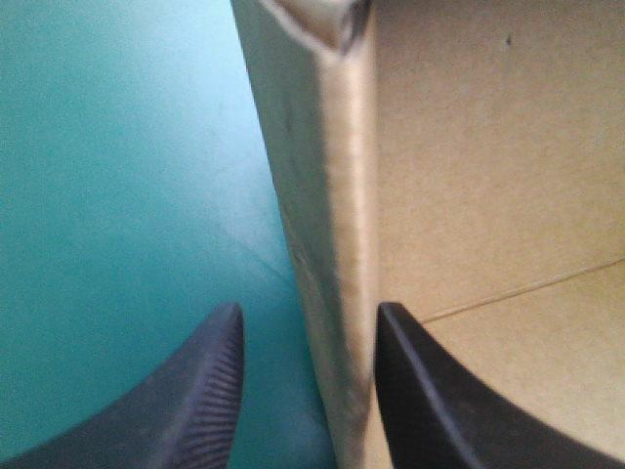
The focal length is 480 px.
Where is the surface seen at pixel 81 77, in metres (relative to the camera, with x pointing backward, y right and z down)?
(-0.293, -0.136, -0.080)

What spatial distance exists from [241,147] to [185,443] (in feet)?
0.77

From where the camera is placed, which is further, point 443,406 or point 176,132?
point 176,132

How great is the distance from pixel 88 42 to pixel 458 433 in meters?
0.31

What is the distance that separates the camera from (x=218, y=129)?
0.960ft

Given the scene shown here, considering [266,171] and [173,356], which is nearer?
[173,356]

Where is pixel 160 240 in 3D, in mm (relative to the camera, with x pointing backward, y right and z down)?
(-281, -86, 18)

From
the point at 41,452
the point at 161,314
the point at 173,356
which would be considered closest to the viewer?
the point at 41,452

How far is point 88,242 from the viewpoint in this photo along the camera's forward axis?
279 mm

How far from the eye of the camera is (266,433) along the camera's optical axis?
26.7 cm

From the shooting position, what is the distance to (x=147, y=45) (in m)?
0.30

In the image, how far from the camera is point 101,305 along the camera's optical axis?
0.27m

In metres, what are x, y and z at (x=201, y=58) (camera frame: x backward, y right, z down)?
(-0.298, -0.066, -0.094)

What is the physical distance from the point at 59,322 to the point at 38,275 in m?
0.03

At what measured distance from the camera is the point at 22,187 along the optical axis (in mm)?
281

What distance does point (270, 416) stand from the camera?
269mm

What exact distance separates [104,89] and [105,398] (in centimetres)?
17.8

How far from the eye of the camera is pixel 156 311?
274 millimetres

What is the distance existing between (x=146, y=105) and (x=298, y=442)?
8.40 inches

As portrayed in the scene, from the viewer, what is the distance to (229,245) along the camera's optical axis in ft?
0.93

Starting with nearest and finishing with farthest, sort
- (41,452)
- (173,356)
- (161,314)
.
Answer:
(41,452), (173,356), (161,314)

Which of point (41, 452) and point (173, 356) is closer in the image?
point (41, 452)

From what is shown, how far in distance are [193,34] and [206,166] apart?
84mm
